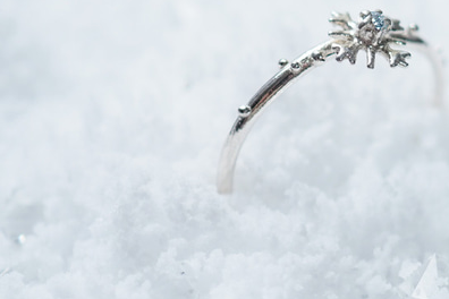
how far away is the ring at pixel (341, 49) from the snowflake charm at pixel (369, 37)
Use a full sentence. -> The 3D distance between the snowflake charm at pixel (369, 37) and the ring at pixel (341, 49) comes to 0.2 cm.
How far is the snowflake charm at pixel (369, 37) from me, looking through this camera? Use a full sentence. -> The camera sees the snowflake charm at pixel (369, 37) at a depth of 8.0 cm.
